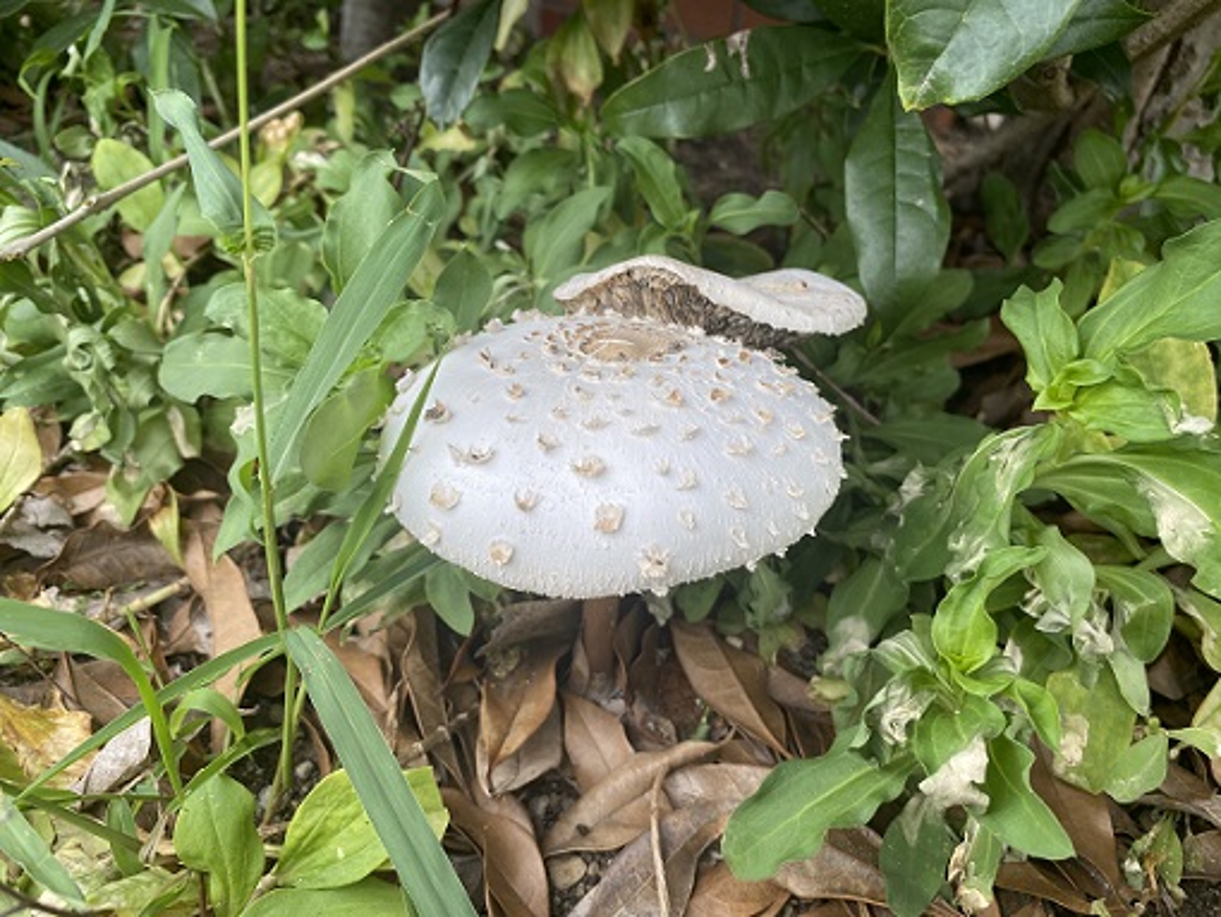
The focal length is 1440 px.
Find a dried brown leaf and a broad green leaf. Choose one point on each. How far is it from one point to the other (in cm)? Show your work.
Dried brown leaf: at (618, 803), depth ≈ 51.9 cm
Broad green leaf: at (355, 319), depth ≈ 42.6 cm
Offset in the image plane ≈ 18.4 cm
Depth offset = 51.9 - 42.6 = 9.3 cm
Distance = sqrt(offset in the image plane^2 + depth offset^2) = sqrt(18.4^2 + 9.3^2) = 20.6 cm
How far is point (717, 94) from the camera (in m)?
0.576
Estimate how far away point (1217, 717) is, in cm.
50.6
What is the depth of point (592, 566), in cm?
44.4
